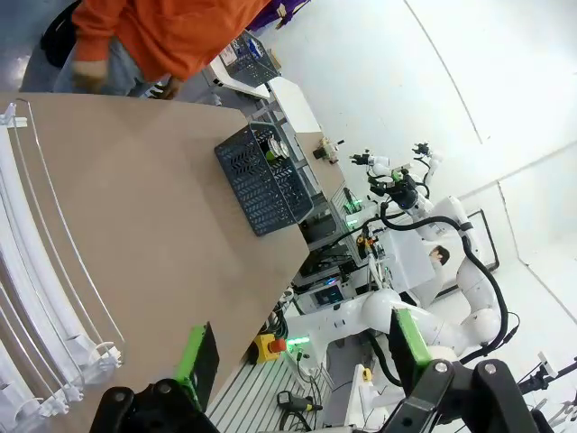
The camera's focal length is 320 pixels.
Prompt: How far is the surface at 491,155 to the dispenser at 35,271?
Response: about 4.41 m

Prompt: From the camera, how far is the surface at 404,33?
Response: about 3.40 m

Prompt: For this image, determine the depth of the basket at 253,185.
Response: about 0.85 m

